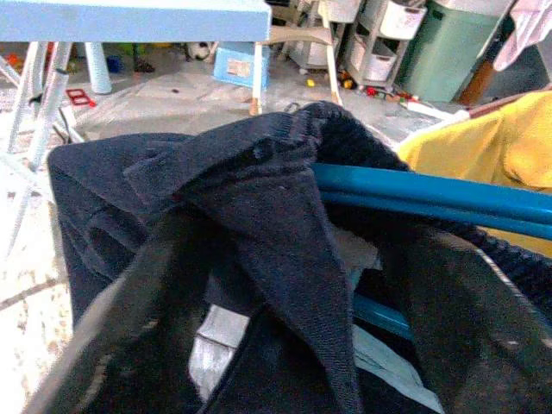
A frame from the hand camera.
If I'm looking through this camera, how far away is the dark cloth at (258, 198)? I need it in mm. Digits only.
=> 74
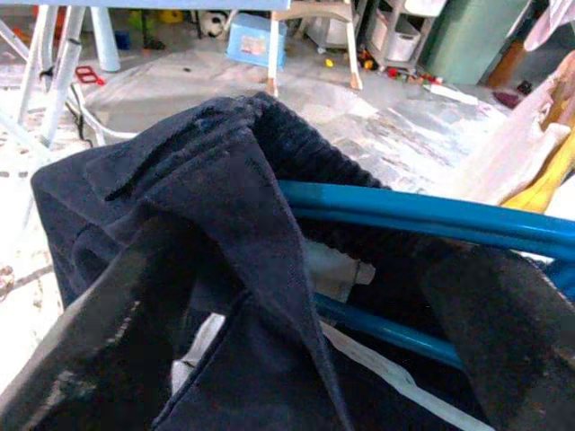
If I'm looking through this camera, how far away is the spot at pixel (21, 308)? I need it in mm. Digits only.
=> 844
